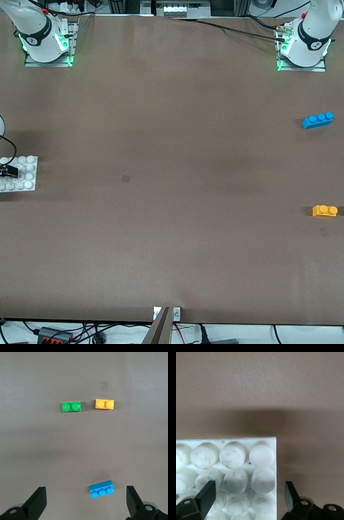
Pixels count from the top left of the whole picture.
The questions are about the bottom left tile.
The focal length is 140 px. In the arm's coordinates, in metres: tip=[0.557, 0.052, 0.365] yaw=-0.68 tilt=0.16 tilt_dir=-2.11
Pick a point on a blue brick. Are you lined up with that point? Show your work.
Blue brick: at (101, 489)
Going straight down, the gripper lands at: (90, 430)
Gap right in the image ≈ 0.037 m
Gap up in the image ≈ -0.230 m
Image right, in the arm's axes = (cos(yaw), sin(yaw)) = (cos(-0.68), sin(-0.68)) = (0.778, -0.629)
Image up, in the arm's axes = (-sin(yaw), cos(yaw)) = (0.629, 0.778)
Move = gap right × image right + gap up × image up = 0.037 × (0.778, -0.629) + (-0.230) × (0.629, 0.778) = (-0.116, -0.202) m
New position = tip + move = (0.557, 0.052) + (-0.116, -0.202) = (0.441, -0.150) m
Distance to move = √((-0.116)² + (-0.202)²) = 0.233 m
Lined up (within 0.02 m)? 0.233 ≥ 0.02, so no
